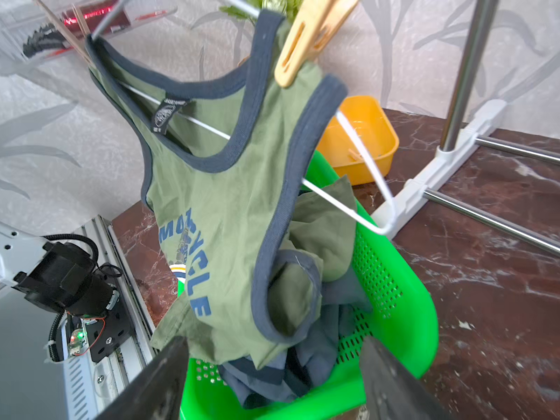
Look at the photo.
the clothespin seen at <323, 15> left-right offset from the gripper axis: right 24 millimeters
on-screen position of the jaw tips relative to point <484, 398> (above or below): above
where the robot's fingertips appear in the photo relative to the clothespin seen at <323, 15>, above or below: below
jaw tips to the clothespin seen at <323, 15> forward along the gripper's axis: 84 millimeters
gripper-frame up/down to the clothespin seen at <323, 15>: up 117 millimeters
